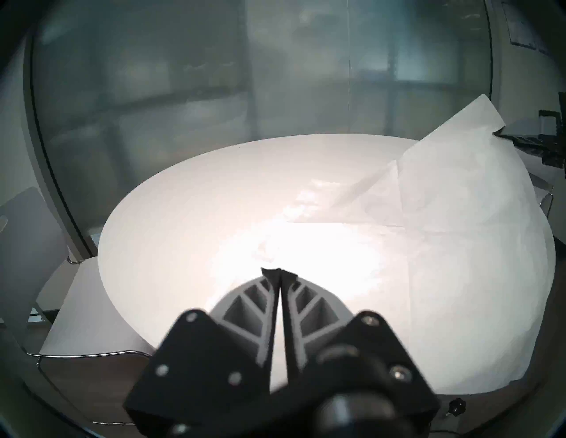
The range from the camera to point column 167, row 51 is 68.5 cm.
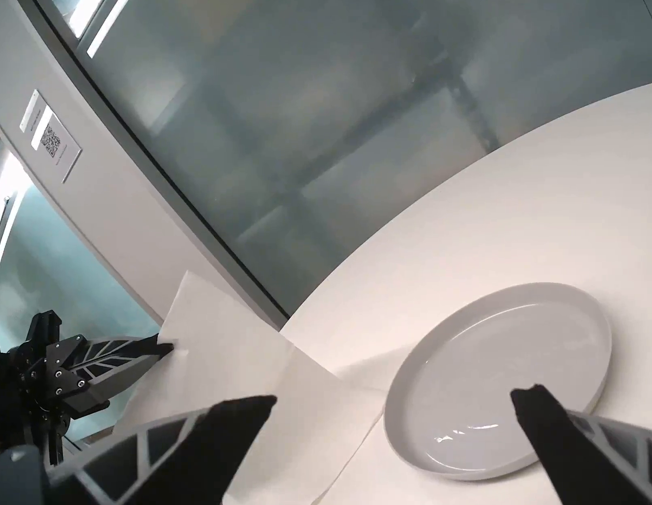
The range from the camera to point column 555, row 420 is 7.6 cm.
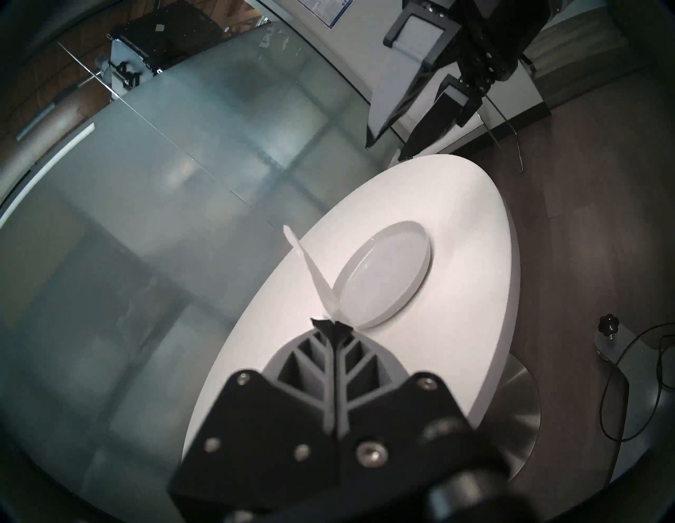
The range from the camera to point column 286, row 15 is 154.4 cm.
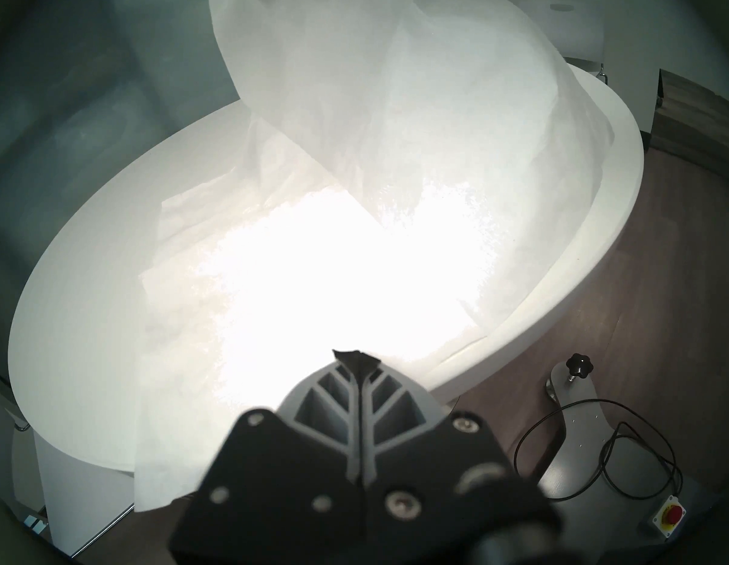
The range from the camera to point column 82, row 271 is 26.8 cm.
